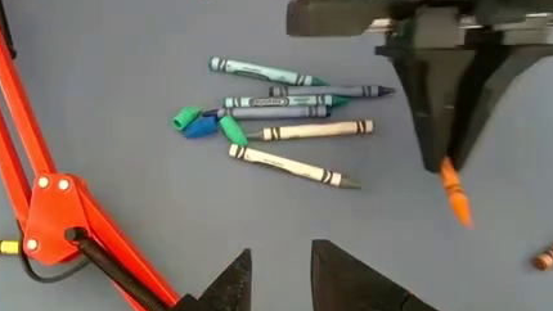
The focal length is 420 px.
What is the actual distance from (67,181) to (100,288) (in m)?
0.069

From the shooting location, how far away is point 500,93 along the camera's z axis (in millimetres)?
242

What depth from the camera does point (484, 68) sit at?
0.239 m

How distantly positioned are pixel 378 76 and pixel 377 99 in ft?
0.069

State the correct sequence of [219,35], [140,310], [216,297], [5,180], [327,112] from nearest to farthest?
[216,297]
[140,310]
[5,180]
[327,112]
[219,35]

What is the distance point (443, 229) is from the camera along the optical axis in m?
0.277

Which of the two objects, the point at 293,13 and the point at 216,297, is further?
the point at 293,13

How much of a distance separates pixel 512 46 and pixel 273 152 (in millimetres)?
148

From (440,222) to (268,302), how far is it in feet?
0.406

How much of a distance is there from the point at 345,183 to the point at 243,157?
7.0 cm

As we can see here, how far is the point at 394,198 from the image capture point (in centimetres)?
28.4

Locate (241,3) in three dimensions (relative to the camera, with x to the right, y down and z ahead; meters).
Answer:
(-0.031, -0.128, 0.359)

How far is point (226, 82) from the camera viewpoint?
320 mm

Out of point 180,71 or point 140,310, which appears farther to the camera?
point 180,71

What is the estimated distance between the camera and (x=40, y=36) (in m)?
0.330

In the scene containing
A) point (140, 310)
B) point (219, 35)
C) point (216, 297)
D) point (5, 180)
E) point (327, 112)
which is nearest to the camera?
point (216, 297)

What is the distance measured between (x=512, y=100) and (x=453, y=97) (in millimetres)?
117

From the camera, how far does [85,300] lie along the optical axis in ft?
0.777

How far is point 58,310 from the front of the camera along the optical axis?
0.232 meters

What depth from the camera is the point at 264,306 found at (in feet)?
0.802

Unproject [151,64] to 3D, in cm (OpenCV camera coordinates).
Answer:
(-9.9, -7.1, 32.4)

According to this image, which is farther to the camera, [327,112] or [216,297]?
[327,112]

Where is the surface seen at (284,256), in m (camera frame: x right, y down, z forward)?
(0.005, 0.064, 0.260)
